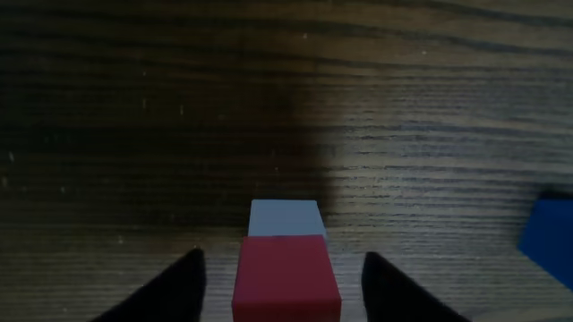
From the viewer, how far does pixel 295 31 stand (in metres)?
0.10

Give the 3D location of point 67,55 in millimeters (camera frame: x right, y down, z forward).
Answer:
(-71, -36, 96)

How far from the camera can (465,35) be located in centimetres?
9.9

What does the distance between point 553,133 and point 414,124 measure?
0.184 ft

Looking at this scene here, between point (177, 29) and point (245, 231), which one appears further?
point (245, 231)

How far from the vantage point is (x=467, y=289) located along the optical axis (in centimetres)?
13.6

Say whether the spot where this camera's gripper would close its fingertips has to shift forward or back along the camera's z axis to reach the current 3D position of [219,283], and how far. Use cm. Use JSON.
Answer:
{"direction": "forward", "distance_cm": 3.2}

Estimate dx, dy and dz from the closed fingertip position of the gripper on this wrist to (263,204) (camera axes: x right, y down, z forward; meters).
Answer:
(-0.007, -0.019, 0.016)

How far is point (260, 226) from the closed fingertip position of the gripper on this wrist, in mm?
16

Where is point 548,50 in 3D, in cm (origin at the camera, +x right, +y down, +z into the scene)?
(9.4, -3.9, 10.1)

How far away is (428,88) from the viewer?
10.4cm

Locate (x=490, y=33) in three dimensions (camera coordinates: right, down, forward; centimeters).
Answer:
(7.2, -4.4, 9.9)

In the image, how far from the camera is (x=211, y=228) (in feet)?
0.39

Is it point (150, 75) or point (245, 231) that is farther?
point (245, 231)

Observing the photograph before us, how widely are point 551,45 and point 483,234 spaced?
77mm

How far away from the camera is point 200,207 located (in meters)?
0.12

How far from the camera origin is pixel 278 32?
9.6 centimetres

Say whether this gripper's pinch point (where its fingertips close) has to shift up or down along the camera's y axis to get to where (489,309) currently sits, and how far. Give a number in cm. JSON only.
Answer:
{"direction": "down", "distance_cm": 3.6}

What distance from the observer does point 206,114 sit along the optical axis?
104 mm

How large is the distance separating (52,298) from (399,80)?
0.561 feet

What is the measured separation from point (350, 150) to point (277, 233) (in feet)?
0.14

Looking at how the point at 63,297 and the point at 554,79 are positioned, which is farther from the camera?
the point at 63,297

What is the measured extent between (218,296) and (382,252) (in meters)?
0.08

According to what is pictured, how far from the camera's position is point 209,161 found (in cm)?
11.0

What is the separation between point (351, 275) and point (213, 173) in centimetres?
7.7
